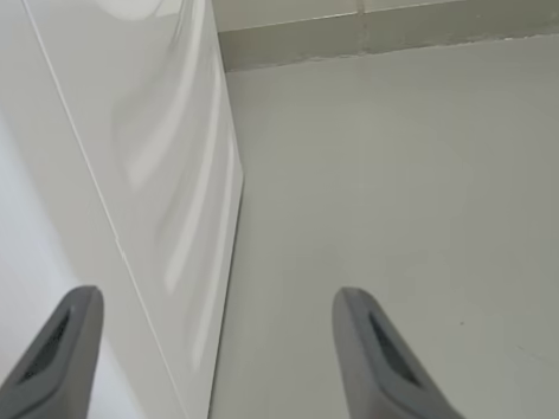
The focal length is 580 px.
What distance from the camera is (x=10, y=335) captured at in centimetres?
28.8

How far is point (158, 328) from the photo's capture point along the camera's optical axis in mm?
369

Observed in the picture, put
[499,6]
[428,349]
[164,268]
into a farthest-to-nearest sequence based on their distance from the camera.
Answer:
[499,6]
[428,349]
[164,268]

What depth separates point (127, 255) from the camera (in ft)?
1.04

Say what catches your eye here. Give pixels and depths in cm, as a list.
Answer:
- machine [11, 79]: 21.0 cm

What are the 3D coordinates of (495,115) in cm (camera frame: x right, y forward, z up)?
(27.1, 78.6, 12.0)

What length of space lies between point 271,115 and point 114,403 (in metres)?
0.59

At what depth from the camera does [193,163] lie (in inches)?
18.85

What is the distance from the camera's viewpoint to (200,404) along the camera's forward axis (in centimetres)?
46.9

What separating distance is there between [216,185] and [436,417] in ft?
1.62

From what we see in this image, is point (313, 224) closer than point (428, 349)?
No

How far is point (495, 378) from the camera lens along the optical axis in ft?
1.67

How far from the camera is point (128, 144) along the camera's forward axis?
1.084 ft

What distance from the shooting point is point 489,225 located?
64.2 centimetres

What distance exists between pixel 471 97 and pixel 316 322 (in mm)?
423

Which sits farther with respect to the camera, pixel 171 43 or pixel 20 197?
pixel 171 43

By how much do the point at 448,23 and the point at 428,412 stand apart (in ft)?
3.04

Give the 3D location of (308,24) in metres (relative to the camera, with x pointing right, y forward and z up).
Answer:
(0.042, 0.911, 0.286)
